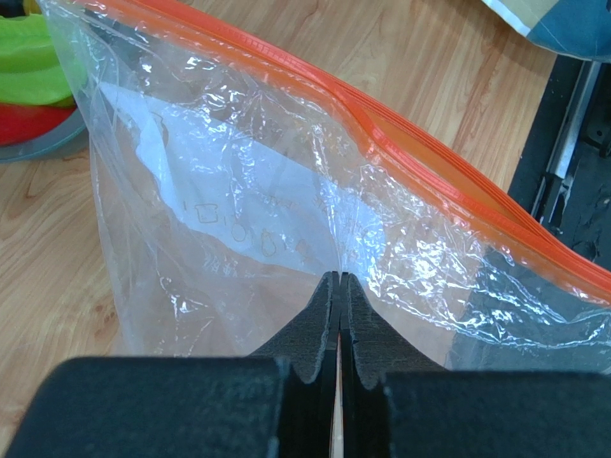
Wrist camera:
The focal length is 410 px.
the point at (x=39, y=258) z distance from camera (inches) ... 14
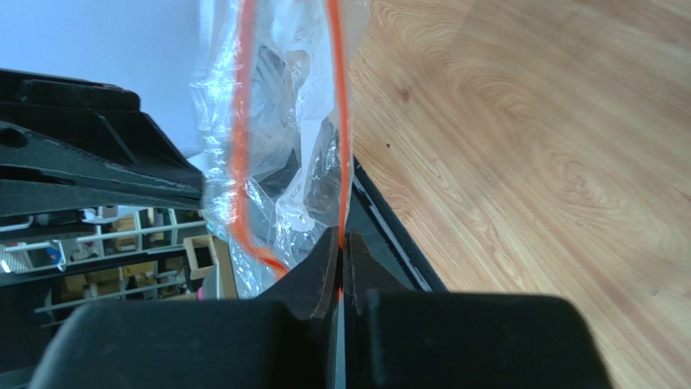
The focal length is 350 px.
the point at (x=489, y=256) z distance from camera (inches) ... 12
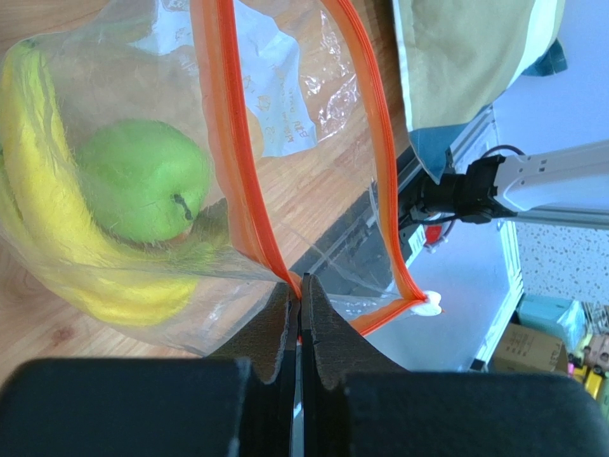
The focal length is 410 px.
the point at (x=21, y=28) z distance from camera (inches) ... 11
